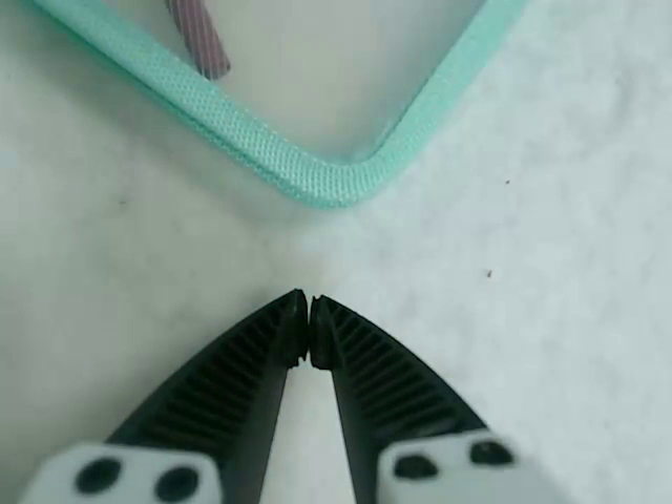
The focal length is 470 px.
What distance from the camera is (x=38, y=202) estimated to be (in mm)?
153

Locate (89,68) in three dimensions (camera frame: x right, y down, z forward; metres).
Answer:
(-0.086, -0.062, 0.159)

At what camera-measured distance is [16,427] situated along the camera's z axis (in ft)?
0.480

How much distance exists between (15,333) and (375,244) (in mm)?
119

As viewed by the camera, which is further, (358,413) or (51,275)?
(51,275)

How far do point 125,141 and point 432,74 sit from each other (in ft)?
0.346

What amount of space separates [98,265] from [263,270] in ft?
0.172

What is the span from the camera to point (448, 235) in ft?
0.554

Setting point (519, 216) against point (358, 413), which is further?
point (519, 216)

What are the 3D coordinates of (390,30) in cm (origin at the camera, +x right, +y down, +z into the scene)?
(1.6, -7.9, 16.9)

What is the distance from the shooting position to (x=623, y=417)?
0.558 feet

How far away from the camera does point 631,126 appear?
178 mm

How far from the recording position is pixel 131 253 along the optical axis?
15.5cm

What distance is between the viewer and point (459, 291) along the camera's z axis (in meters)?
0.167

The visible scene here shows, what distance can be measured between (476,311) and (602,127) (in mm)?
85

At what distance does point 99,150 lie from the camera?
0.157 m

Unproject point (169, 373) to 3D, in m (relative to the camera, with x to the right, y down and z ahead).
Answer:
(-0.057, 0.039, 0.153)

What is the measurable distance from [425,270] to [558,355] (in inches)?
2.21

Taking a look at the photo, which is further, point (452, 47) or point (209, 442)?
point (452, 47)

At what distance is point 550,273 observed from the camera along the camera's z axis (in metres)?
0.171

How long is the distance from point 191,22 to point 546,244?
0.473 feet
